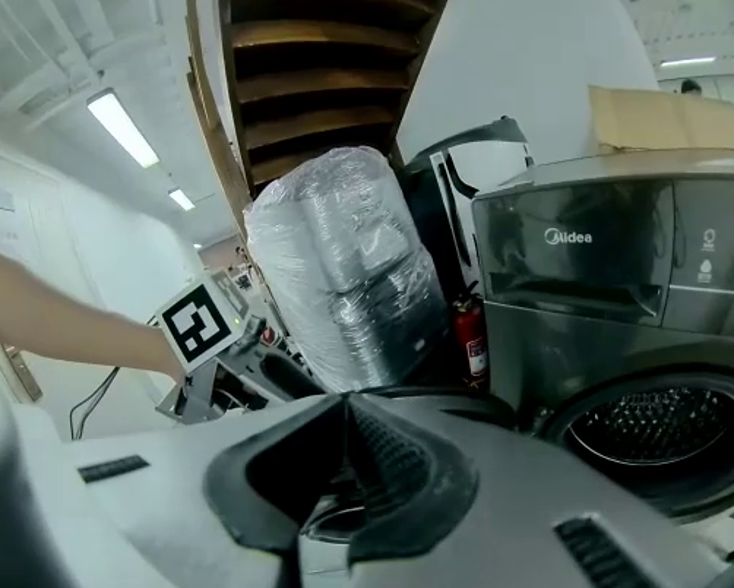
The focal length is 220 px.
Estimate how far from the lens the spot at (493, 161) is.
Close to 79 cm.
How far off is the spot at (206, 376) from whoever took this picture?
Roughly 16 cm.
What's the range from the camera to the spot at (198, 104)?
91 cm, roughly.
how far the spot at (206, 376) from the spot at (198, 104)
Roughly 178 cm in a straight line.
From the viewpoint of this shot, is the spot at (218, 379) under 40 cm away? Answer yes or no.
Yes
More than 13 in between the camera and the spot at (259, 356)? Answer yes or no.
No
